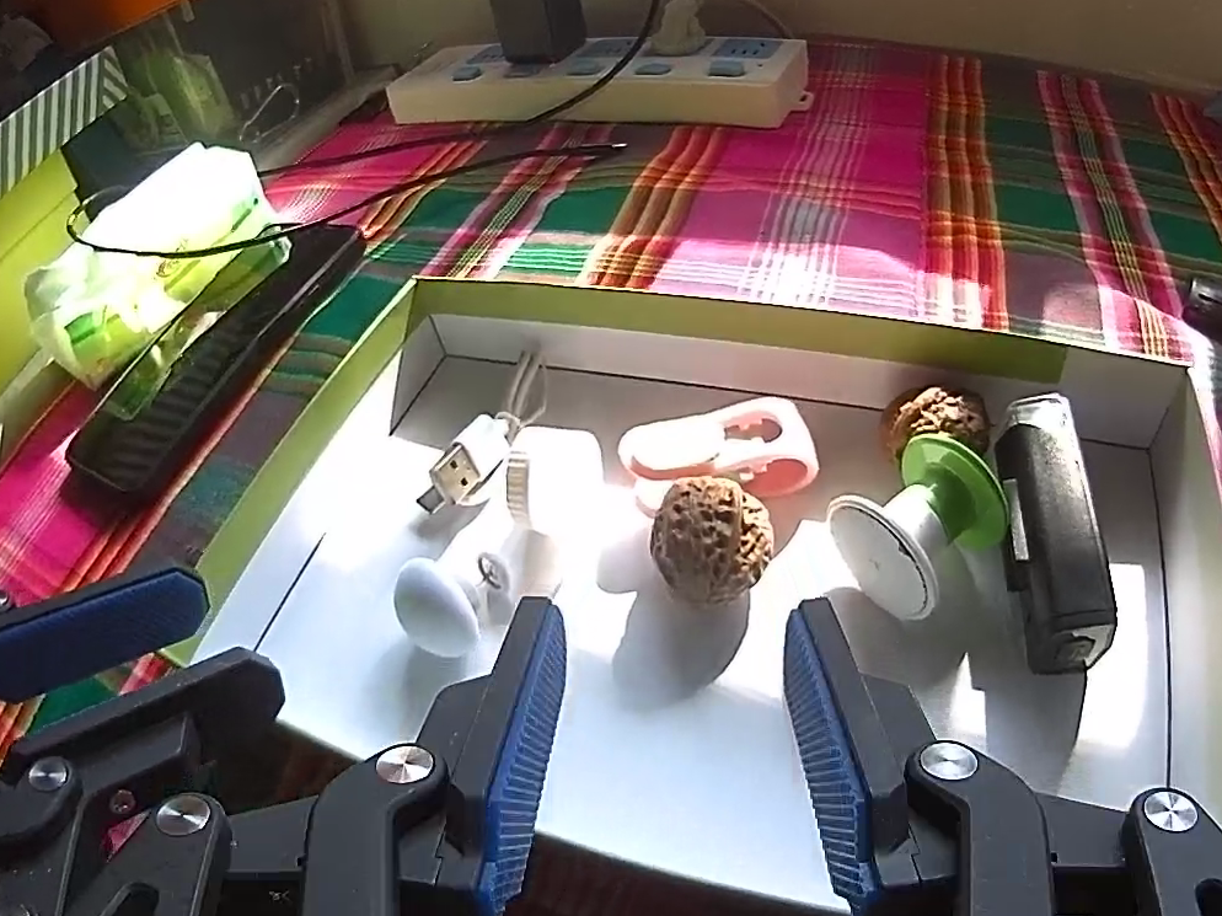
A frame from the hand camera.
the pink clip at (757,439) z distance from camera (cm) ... 19.2
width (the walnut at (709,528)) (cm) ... 2.8
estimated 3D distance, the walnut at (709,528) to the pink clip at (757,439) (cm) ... 3.3
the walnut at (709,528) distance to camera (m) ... 0.169
